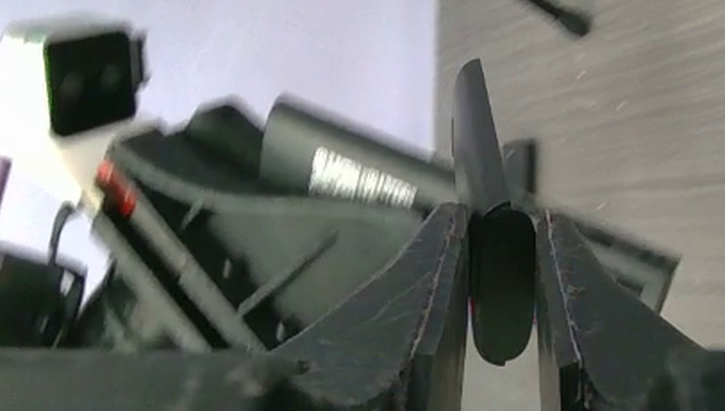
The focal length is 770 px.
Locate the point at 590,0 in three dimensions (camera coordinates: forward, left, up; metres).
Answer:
(0.552, -0.170, 0.154)

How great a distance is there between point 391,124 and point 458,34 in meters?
0.137

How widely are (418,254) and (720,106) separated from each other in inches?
14.85

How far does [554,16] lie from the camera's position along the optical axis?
0.546 metres

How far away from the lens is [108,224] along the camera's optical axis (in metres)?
0.302

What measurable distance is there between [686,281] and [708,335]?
3.5 centimetres

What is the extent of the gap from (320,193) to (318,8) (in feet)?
1.875

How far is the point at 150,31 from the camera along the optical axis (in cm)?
75.8

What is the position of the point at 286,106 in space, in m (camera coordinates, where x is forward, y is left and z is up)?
(0.283, 0.026, 0.035)

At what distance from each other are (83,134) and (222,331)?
0.297 feet

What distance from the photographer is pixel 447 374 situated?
0.094 meters

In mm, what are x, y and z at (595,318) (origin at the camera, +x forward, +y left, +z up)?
(89, -27, -13)

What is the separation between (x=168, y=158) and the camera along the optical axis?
296 mm

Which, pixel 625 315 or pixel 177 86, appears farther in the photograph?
pixel 177 86

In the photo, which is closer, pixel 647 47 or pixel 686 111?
pixel 686 111

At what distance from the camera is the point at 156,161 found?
29.3 cm

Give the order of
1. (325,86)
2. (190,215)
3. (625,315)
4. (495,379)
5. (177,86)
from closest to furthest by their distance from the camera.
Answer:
(625,315) → (190,215) → (495,379) → (177,86) → (325,86)

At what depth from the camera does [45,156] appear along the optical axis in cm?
30.8

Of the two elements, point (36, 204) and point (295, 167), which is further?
point (36, 204)

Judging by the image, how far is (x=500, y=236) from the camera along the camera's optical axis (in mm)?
133

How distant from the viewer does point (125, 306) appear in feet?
1.077

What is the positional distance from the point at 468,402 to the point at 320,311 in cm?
45.4

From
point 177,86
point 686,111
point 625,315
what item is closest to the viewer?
point 625,315
